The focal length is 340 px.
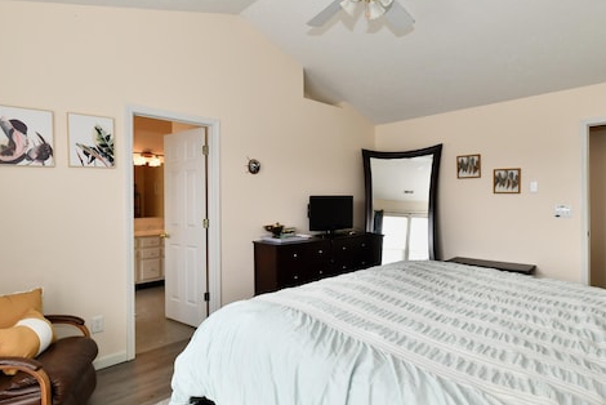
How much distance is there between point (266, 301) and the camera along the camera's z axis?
178cm

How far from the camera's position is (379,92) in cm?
428

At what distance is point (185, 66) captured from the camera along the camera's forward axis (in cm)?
333

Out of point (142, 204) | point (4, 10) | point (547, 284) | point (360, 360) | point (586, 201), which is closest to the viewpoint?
point (360, 360)

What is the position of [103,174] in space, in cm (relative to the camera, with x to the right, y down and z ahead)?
(-157, -22, 292)

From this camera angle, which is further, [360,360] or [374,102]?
[374,102]

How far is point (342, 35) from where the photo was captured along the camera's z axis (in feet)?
11.5

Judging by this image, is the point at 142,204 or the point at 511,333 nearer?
the point at 511,333

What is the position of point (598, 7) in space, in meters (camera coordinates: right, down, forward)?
(2.22, -1.46, 2.39)

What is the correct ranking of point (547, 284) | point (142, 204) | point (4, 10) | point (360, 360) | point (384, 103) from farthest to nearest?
point (142, 204), point (384, 103), point (4, 10), point (547, 284), point (360, 360)

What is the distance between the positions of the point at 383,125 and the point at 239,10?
8.23 ft

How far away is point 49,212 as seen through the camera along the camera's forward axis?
271 centimetres

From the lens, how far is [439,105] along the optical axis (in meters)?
4.19

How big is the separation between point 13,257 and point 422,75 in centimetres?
397

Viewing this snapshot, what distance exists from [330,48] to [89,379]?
11.6 feet

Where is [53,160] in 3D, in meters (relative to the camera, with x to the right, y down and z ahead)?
(-1.81, -0.31, 2.71)

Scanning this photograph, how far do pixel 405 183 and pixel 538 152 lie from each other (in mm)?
1575

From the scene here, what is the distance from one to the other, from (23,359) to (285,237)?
234 cm

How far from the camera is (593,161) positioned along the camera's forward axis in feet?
13.2

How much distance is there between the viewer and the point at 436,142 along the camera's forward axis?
4416 mm

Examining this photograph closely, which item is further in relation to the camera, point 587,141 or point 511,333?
point 587,141

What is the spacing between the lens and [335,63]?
4003mm

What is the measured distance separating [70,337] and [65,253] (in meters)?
0.63
